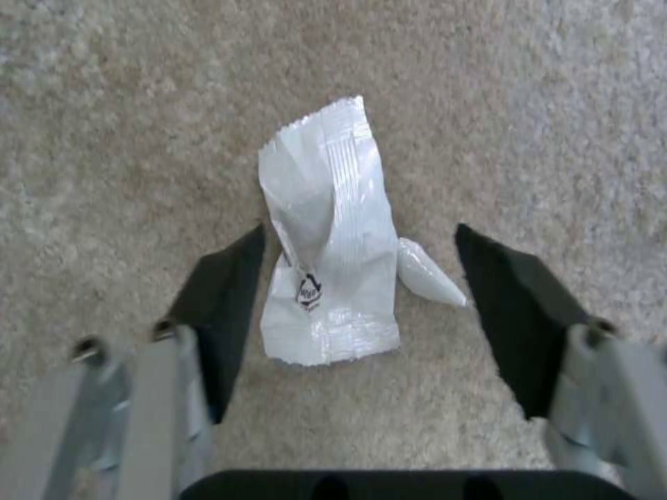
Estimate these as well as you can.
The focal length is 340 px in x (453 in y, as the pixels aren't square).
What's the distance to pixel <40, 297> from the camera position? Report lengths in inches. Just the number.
5.2
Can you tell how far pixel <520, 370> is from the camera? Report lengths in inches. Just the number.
3.6
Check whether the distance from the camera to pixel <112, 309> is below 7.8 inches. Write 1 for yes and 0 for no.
1
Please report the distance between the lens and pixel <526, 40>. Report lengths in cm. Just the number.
13.4
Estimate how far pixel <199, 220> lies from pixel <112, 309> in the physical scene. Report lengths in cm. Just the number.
4.5
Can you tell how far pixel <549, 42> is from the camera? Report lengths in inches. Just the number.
5.3
